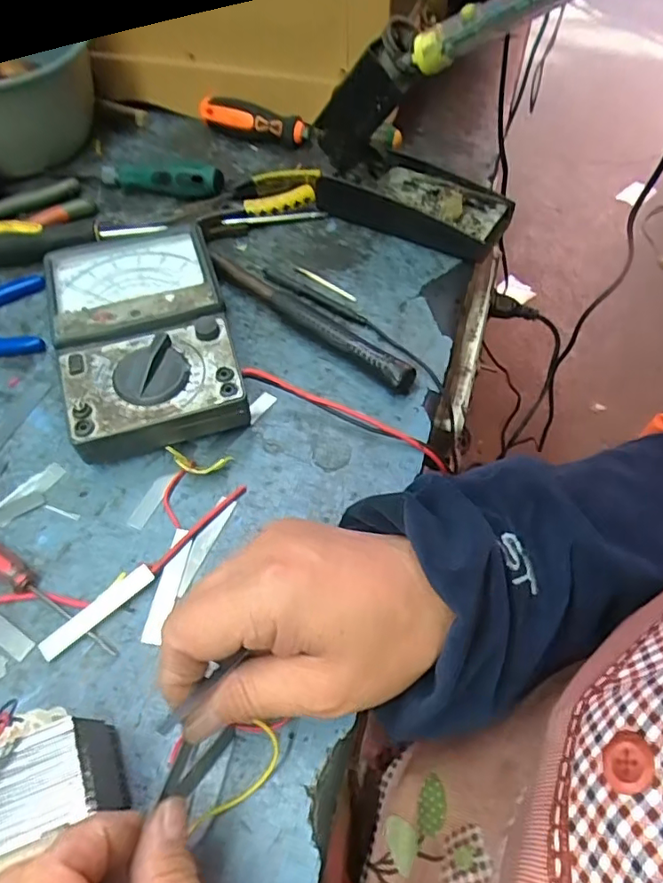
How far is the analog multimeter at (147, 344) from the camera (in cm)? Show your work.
Edges: (111, 239), (164, 448)
Physical size parallel to the image plane ~ 15.0 cm
Size in the image = sqrt((164 - 111)**2 + (448 - 239)**2) = 216 px
Focal length ~ 570 px
Depth = focal length * physical size / size in the image = 570 * 15.0 / 216 = 39.6 cm
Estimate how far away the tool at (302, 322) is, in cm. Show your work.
Edges: (210, 255), (412, 386)
Physical size parallel to the image plane ~ 17.9 cm
Size in the image = sqrt((412 - 210)**2 + (386 - 255)**2) = 241 px
Depth = focal length * physical size / size in the image = 570 * 17.9 / 241 = 42.3 cm
